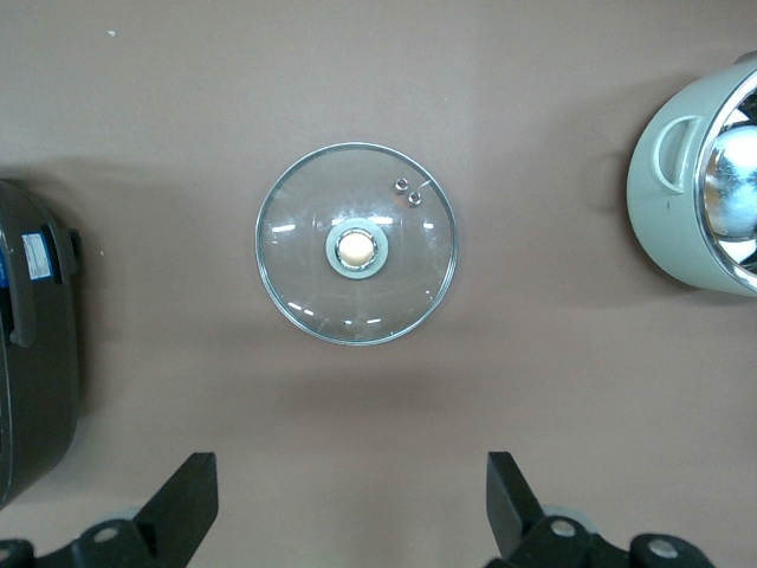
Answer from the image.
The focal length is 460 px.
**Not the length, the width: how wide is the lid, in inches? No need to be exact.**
9

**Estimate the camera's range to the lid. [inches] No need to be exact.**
21

